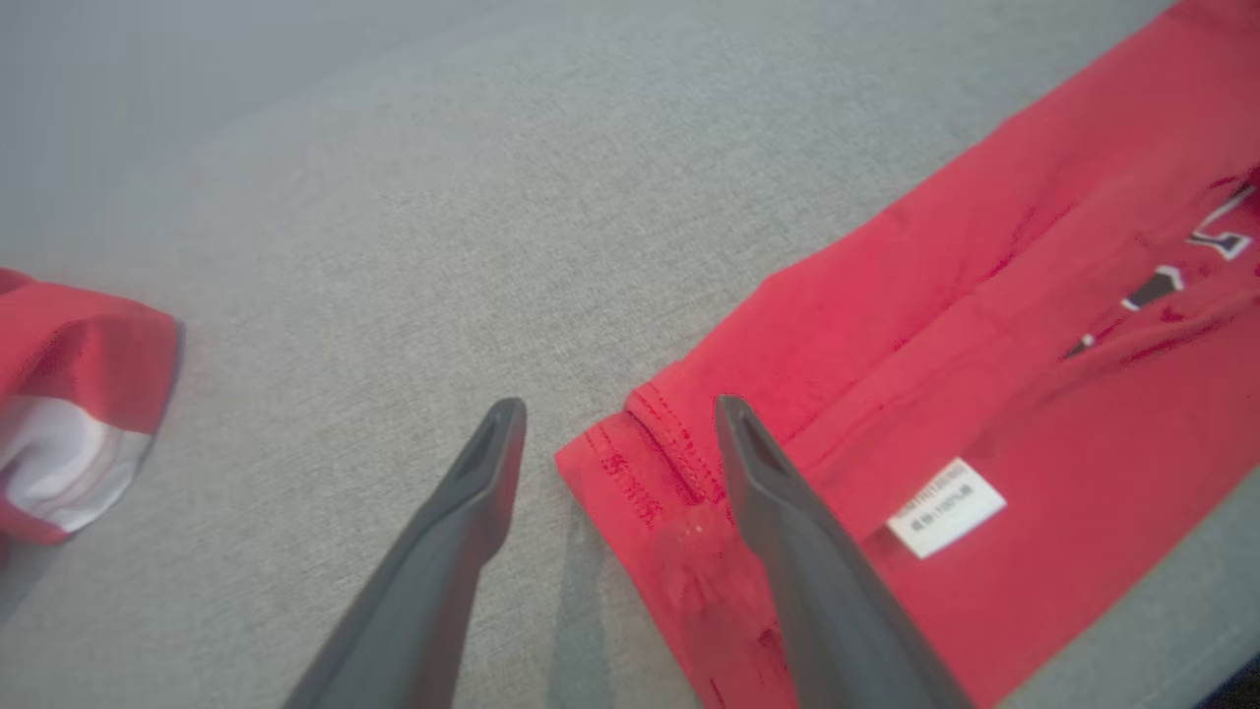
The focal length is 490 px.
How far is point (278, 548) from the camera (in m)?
0.153
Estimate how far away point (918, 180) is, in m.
0.192
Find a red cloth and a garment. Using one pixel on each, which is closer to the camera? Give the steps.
Red cloth: pixel (929, 353), depth ≈ 13.1 cm
Garment: pixel (90, 343), depth ≈ 15.8 cm
Depths: 13.1 < 15.8
Closer: red cloth
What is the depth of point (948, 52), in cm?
23.1
